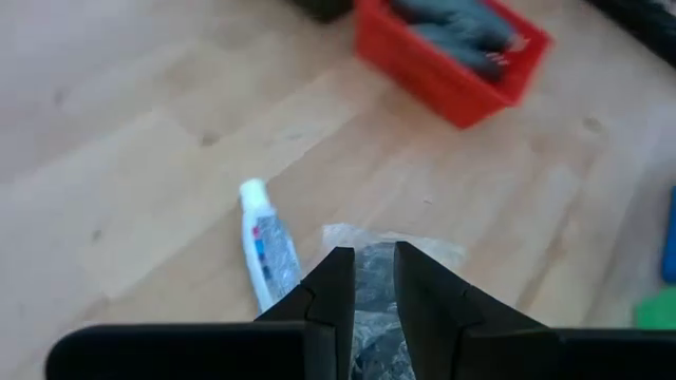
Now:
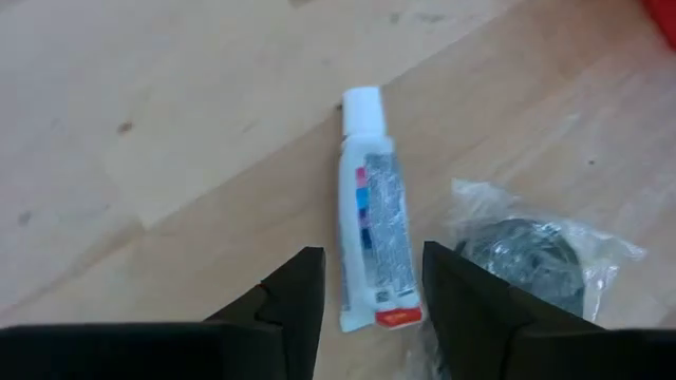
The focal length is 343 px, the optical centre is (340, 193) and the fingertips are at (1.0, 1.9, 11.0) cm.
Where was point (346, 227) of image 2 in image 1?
[252, 268]
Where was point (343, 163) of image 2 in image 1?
[244, 227]
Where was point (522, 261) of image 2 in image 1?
[383, 271]
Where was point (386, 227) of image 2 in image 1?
[280, 264]
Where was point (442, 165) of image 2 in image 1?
[319, 221]
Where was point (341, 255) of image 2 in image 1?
[253, 289]
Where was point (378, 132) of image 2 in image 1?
[264, 204]
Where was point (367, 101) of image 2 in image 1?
[254, 188]
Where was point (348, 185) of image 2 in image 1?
[248, 239]
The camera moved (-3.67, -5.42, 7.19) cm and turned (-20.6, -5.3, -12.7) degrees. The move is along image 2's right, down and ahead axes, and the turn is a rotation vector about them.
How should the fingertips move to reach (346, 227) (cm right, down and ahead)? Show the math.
Same point in image 1: (252, 268)
Lens distortion: small
Corrected for the turn = (252, 268) rotated by (20.6, 5.3, 12.7) degrees = (285, 127)
Parallax in y = 127 - 227 = -100 px
Pixels from centre = 127 - 193 = -66 px
Depth = (focal length * move down - pixels from centre * move ahead) / parallax = (343 * (-5.42) - (-66) * 7.19) / (-100) = (-1859.06 - (-474.54)) / (-100) = -1384.52 / (-100) = 13.8 cm
Right of the camera = (x - centre x) * depth / focal length = (346 - 340) * 13.8 / 343 = 0.2 cm
Down from the camera = (y - centre y) * depth / focal length = (227 - 193) * 13.8 / 343 = 1.4 cm
From the fingertips = (right, down, depth) - fingertips = (0.2, 1.4, 13.8) - (1.0, 1.9, 11.0) = (-0.8, -0.5, 2.8) cm
Between the fingers? no
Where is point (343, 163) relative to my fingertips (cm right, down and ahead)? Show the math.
Same point in image 1: (244, 227)
Lens distortion: small
Corrected for the turn = (244, 227) rotated by (20.6, 5.3, 12.7) degrees = (283, 84)
Parallax in y = 84 - 163 = -79 px
Pixels from centre = 84 - 193 = -109 px
Depth = (focal length * move down - pixels from centre * move ahead) / parallax = (343 * (-5.42) - (-109) * 7.19) / (-79) = (-1859.06 - (-783.71)) / (-79) = -1075.35 / (-79) = 13.6 cm
Right of the camera = (x - centre x) * depth / focal length = (343 - 340) * 13.6 / 343 = 0.1 cm
Down from the camera = (y - centre y) * depth / focal length = (163 - 193) * 13.6 / 343 = -1.2 cm
From the fingertips = (right, down, depth) - fingertips = (0.1, -1.2, 13.6) - (1.0, 1.9, 11.0) = (-0.9, -3.1, 2.6) cm
Between the fingers? no
